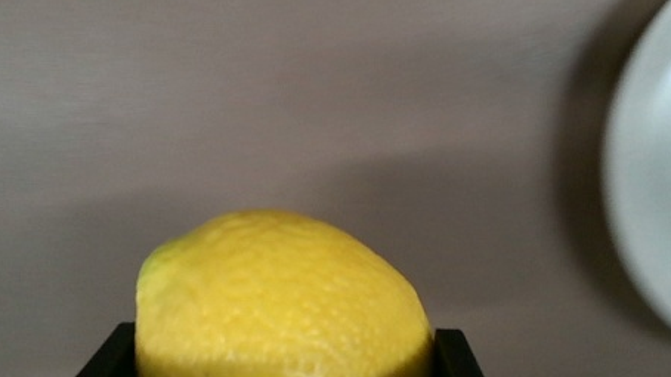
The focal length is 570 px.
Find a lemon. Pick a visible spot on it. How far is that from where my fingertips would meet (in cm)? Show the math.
Where the fingertips would meet: at (290, 363), depth ≈ 16.4 cm
Lemon: at (284, 339), depth ≈ 11.4 cm
Forward = object depth - fingertip depth = 11.4 - 16.4 = -5.0 cm
Right of the fingertips ≈ 0.2 cm
Down from the fingertips ≈ -2.4 cm
Straight-line distance = √(forward² + right² + down²) = √((-5.0)² + 0.2² + (-2.4)²) = 5.5 cm
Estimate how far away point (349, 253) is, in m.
0.13
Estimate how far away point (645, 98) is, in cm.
24.0
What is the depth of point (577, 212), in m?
0.26
